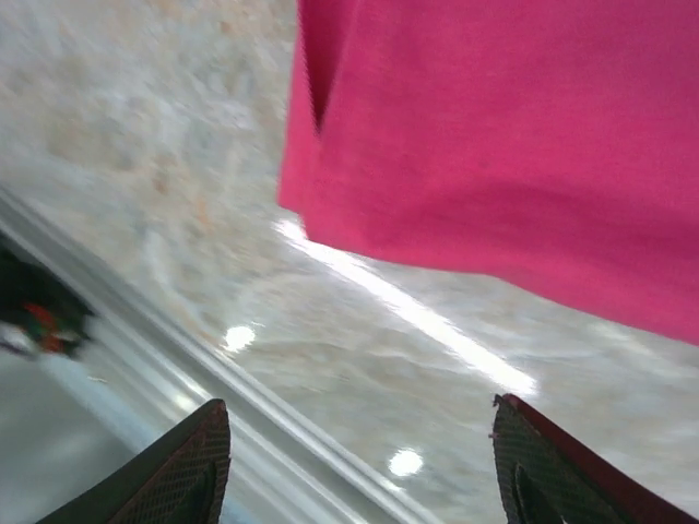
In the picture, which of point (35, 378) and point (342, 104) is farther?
point (35, 378)

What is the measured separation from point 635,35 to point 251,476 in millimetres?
389

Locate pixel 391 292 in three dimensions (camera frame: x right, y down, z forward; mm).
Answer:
(23, 17, 261)

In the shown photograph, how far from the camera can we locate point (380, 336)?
0.273 meters

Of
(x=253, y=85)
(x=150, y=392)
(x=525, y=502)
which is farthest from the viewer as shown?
(x=150, y=392)

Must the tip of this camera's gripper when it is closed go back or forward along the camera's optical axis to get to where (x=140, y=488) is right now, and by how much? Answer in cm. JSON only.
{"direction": "back", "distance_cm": 3.6}

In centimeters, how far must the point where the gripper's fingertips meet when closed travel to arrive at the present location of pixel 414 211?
14.2

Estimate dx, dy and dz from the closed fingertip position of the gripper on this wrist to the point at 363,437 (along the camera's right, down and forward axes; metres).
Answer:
(0.004, 0.087, 0.206)

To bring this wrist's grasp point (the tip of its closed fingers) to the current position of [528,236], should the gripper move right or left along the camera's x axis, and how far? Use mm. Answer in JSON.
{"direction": "right", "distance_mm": 80}

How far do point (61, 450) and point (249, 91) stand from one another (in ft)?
1.595

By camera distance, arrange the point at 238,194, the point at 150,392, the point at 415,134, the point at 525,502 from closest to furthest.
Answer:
the point at 525,502 < the point at 415,134 < the point at 238,194 < the point at 150,392

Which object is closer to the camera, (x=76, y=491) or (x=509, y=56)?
(x=509, y=56)

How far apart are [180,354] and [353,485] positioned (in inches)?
6.90

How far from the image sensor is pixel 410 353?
0.267 m

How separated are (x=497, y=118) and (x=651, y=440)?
0.183m

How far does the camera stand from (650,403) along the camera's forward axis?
21.5cm

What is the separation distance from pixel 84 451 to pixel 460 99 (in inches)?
20.89

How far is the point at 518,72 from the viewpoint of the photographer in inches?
7.51

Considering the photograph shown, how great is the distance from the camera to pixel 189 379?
0.363m

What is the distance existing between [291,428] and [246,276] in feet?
0.401

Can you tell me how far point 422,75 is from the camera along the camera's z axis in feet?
0.666

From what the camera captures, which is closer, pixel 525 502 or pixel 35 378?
pixel 525 502

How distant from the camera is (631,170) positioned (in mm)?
185

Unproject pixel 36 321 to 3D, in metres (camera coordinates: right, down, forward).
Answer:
(-0.299, 0.055, 0.399)

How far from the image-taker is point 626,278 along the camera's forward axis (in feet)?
0.610

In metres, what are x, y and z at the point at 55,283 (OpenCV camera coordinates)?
(-0.286, 0.019, 0.407)

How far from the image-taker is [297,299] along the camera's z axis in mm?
293
